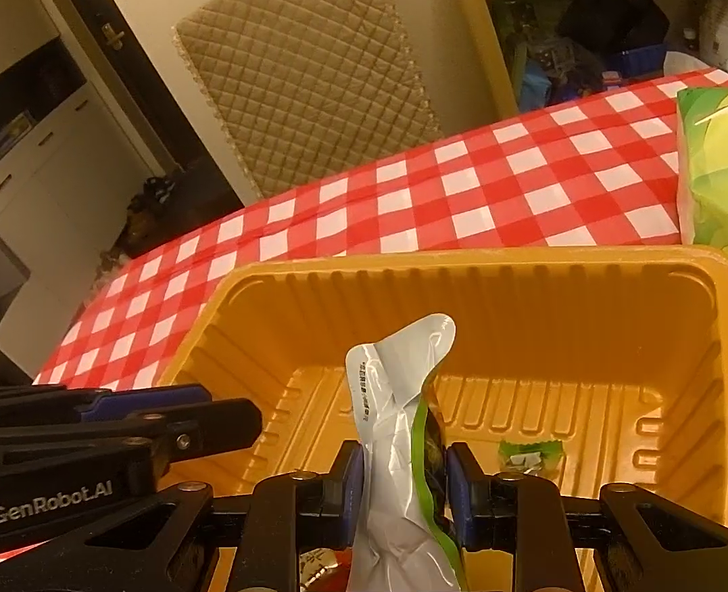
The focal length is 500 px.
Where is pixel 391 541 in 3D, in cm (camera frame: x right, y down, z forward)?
(0.6, 6.0, 11.4)

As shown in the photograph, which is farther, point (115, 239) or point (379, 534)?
point (115, 239)

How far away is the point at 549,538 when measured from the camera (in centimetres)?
6.8

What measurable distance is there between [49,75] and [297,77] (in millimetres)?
2329

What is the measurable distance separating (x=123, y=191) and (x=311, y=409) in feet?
9.31

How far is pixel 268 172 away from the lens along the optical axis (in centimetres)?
106.4

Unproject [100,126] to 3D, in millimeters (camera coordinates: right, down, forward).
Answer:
(-1539, -1000, 2535)

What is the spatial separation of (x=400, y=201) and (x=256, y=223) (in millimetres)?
149

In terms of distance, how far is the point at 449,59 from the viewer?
110.4cm

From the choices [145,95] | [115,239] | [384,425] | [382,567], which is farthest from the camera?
[145,95]

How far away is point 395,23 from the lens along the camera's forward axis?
0.87 m

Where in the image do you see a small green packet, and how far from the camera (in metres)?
(531, 452), 0.197 metres

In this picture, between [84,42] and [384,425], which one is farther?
[84,42]

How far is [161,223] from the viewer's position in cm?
266.0

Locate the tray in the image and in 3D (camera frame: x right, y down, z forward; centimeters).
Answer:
(474, 260), at (4.9, -1.6, 22.0)

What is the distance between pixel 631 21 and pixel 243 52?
80.0 cm

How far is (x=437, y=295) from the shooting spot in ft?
0.78

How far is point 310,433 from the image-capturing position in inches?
10.82

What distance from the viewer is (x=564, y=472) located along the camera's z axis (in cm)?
19.9
